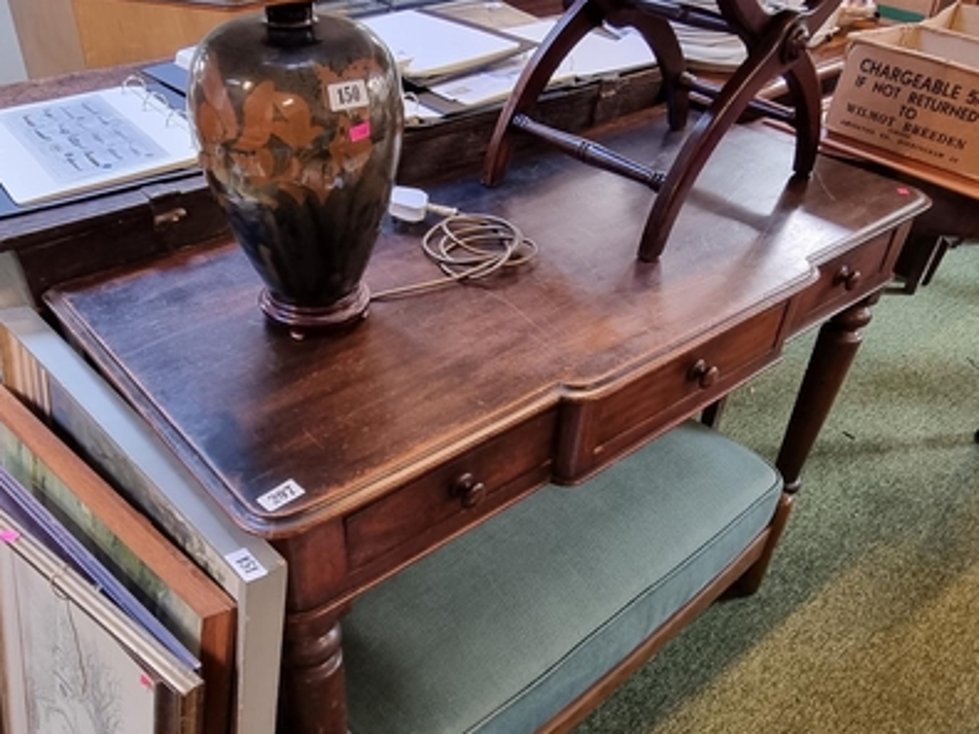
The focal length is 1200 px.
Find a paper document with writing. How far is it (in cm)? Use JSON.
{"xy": [80, 142], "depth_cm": 148.7}
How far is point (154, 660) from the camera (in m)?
1.238
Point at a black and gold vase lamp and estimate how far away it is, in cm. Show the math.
Pixel: (301, 154)
Opposite edges: (281, 3), (323, 331)
Size in pixels = sqrt((323 - 281)^2 + (331 - 3)^2) = 331 px
Real size: about 33.3 cm
Depth = focal length * real size / size in pixels = 1200 * 33.3 / 331 = 120.7 cm
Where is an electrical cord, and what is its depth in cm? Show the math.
Pixel: (469, 251)
Opposite edges: (373, 293), (521, 234)
Size in pixels = sqrt((521 - 373)^2 + (293 - 234)^2) = 159 px
Real size: about 20.1 cm
Depth = focal length * real size / size in pixels = 1200 * 20.1 / 159 = 151.7 cm
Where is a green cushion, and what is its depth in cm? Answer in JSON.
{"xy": [536, 611], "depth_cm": 155.2}
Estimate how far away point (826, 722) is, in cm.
191.2
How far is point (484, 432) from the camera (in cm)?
124.6
